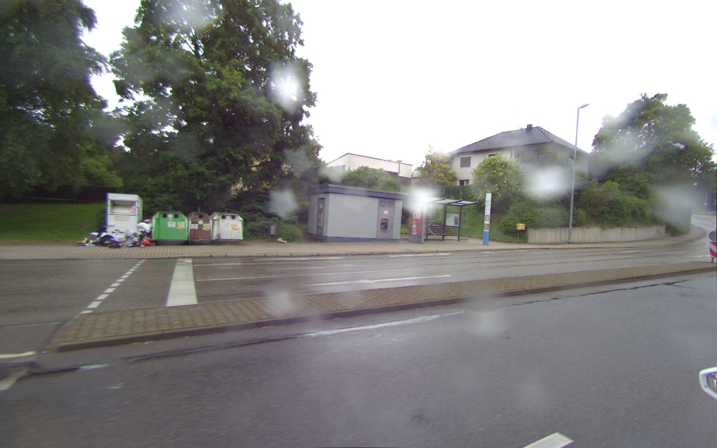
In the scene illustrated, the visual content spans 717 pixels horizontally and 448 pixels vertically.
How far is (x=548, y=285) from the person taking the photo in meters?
8.66

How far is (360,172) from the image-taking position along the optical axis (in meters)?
39.0

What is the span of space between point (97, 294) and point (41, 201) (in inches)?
1272

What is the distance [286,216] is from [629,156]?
34.5 m

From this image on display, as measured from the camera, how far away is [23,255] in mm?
12697

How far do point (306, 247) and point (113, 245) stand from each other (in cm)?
820

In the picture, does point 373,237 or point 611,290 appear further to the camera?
point 373,237

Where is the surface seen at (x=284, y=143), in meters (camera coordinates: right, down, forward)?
(-5.17, -5.37, 24.65)

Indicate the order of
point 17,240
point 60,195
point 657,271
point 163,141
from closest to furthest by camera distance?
point 657,271
point 17,240
point 163,141
point 60,195

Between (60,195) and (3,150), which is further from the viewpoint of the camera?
(60,195)

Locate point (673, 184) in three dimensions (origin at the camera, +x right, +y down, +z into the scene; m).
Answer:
(30.32, -3.90, 35.65)

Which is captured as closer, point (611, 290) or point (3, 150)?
point (611, 290)

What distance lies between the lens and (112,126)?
18.6m

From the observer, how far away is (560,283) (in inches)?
345

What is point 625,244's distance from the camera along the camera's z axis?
94.3ft

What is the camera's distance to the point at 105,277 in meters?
8.88

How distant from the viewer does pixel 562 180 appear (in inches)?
1204

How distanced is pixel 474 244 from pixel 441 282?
1614 centimetres

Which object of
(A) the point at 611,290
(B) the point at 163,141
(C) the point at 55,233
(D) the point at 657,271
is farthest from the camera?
(B) the point at 163,141

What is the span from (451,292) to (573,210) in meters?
27.0

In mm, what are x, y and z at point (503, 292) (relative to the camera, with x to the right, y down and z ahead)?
(2963, 1311, 7676)

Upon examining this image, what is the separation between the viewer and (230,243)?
60.0ft

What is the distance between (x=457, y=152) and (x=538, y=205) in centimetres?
2168
